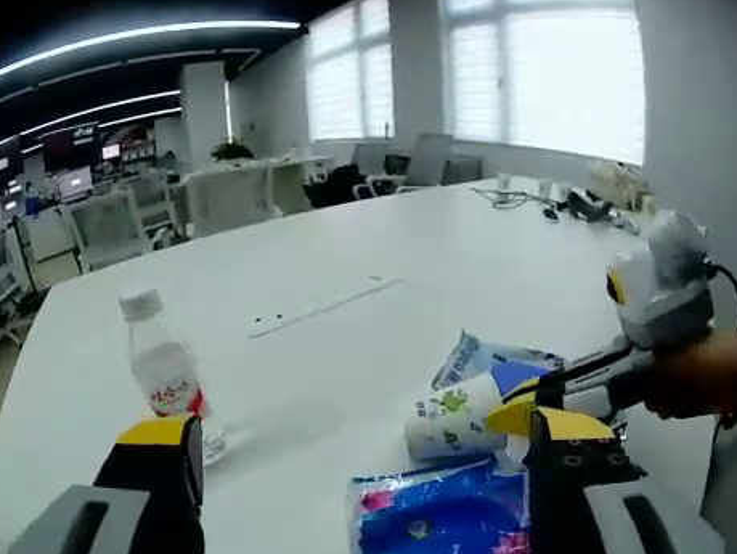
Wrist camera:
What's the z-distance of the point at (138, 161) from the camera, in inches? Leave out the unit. 191.1
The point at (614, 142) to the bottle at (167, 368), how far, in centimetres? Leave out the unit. 255.0
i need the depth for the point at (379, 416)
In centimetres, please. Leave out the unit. 32.7
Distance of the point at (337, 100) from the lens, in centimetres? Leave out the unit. 380.0
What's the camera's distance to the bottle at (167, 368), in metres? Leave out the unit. 0.214
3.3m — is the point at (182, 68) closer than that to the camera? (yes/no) No
